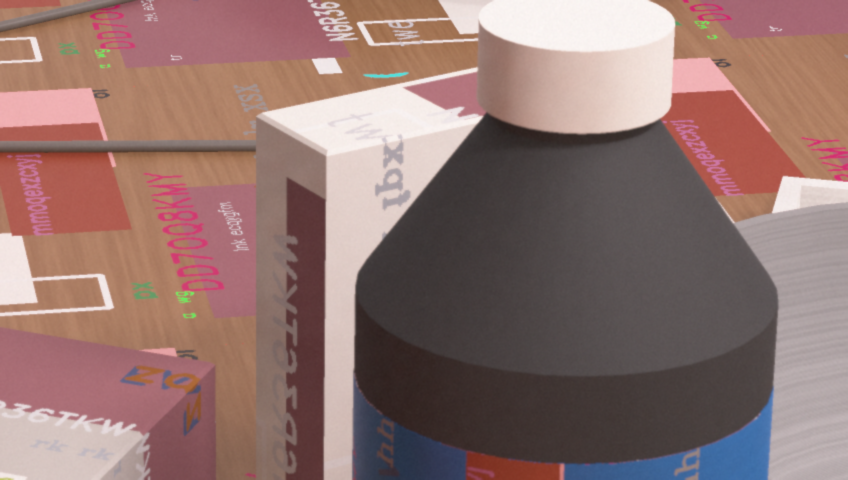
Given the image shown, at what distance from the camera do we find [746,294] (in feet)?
1.696

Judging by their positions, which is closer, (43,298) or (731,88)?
(43,298)

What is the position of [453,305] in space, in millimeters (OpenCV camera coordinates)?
(4, 10, 507)

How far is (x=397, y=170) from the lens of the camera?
2.099 feet

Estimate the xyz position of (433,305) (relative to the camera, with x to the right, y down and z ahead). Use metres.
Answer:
(0.001, 0.010, 0.509)

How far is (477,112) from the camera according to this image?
650mm

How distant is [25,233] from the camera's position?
81.5 cm

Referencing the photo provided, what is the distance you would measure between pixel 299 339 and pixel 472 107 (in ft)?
0.184

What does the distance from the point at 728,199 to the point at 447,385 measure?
34.7 cm

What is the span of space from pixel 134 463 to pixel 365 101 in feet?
0.293

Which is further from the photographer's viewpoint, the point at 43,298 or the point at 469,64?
the point at 469,64

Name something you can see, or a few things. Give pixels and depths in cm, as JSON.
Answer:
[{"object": "bottle", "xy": [565, 279], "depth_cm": 50.3}]

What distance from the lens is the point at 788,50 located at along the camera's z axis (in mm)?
952

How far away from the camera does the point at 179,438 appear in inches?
24.93

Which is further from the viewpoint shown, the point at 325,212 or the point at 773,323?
the point at 325,212

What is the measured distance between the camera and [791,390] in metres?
0.676

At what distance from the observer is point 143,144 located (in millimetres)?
866

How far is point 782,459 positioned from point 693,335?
168 millimetres
